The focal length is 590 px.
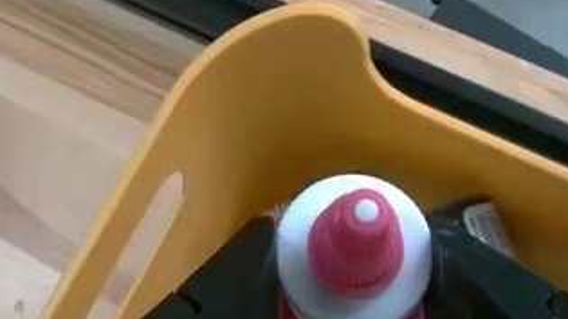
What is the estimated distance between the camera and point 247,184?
179 millimetres

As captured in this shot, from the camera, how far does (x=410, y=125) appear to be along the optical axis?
0.15 meters

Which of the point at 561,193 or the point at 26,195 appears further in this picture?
the point at 26,195

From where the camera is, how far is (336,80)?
0.475 feet

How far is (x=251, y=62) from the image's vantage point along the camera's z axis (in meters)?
0.14

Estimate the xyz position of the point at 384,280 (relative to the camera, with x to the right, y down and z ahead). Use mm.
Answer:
(16, 19, 90)

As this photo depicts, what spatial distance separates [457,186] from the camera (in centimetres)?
16.0

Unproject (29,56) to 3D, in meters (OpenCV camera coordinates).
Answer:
(-0.089, -0.036, 0.206)

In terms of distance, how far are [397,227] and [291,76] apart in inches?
2.65

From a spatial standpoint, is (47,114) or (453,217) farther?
(47,114)

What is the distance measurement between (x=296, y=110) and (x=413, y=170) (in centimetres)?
3.7

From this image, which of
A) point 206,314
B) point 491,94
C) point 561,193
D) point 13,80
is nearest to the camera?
point 206,314

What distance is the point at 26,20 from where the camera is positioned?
0.685 ft

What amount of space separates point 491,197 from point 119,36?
135 mm

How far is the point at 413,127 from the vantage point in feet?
0.49

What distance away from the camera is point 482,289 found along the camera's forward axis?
7.4 centimetres

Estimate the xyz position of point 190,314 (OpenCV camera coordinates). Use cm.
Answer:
(-1.1, 1.8, 6.9)

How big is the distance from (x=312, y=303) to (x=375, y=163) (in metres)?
0.08

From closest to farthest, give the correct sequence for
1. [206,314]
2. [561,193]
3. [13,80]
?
1. [206,314]
2. [561,193]
3. [13,80]

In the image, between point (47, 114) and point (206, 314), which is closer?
point (206, 314)

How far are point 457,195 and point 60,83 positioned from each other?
0.450 ft

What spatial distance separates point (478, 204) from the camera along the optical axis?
6.18 inches
